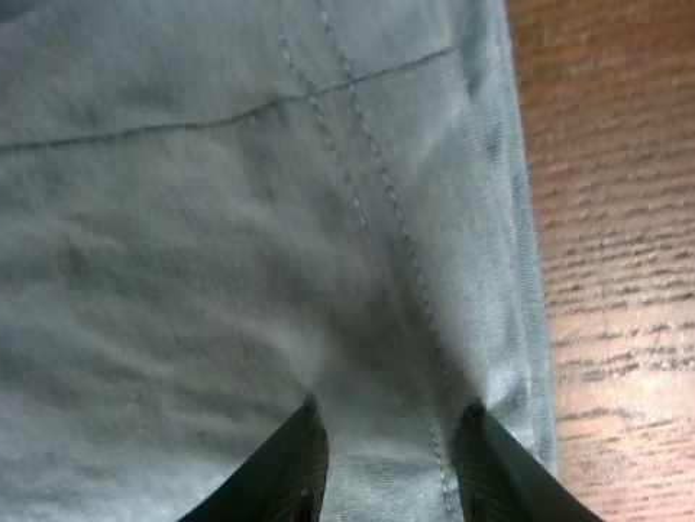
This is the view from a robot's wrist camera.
Say the depth of pixel (616, 287). Answer: 8.2 cm.
Distance, pixel (558, 313) to pixel (81, 434)? Answer: 10.3 cm.
What is the distance between pixel (32, 427) and pixel (89, 196), measured point to point? Answer: 5.6 cm.
Tell me how far into the scene pixel (89, 196) sits, measured from the camera. Answer: 8.6 cm.
which is deeper pixel (558, 313) or pixel (81, 434) Answer: Pixel (81, 434).
How far off is pixel (523, 312) from pixel (439, 344)? Answer: 1.7 cm.
Estimate how far from the lens pixel (523, 312) is. Answer: 8.5 cm.
What depth would a depth sensor at the camera report for pixel (32, 427)? Answer: 10.7 cm.
